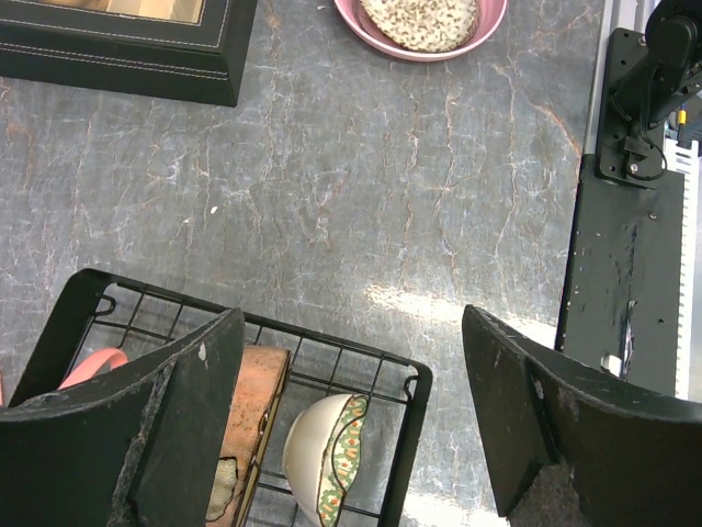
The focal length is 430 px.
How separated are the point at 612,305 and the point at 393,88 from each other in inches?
12.55

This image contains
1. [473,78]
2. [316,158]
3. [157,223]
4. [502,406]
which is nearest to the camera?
[502,406]

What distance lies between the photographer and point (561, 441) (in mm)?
79

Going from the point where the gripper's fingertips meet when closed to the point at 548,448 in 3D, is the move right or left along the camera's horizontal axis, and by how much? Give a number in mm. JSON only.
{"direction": "right", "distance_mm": 39}

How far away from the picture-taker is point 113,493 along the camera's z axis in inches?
2.76

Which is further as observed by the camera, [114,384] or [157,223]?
[157,223]

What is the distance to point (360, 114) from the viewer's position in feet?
1.489

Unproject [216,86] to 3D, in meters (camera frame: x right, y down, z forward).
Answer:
(-0.136, -0.173, 0.412)

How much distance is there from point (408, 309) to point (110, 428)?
0.349 meters

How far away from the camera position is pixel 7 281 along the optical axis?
1.247ft

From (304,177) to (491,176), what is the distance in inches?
7.68

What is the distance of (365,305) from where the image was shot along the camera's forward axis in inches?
15.88

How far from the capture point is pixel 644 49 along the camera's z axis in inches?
19.57

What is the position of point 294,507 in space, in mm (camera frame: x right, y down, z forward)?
(-52, 200, 352)

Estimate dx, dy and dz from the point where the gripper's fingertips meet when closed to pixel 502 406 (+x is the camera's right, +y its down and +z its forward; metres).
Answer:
(0.039, 0.017, -0.041)

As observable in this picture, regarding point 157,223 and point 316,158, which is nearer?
point 157,223

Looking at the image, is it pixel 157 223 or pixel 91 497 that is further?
pixel 157 223

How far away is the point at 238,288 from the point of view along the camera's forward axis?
39.7 cm

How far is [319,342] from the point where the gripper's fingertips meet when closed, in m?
0.223

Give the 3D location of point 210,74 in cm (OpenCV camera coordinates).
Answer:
(-13.6, -17.7, 39.6)

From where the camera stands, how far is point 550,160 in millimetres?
460

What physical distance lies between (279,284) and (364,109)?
20.8 centimetres

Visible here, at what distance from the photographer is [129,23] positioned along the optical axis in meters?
0.368

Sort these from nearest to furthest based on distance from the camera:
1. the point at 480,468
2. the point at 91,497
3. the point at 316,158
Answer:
the point at 91,497 → the point at 480,468 → the point at 316,158

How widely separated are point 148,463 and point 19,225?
421 millimetres

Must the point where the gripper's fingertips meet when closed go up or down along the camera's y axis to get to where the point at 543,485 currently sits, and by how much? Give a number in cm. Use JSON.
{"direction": "down", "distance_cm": 2.6}

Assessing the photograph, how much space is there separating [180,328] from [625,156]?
19.11 inches
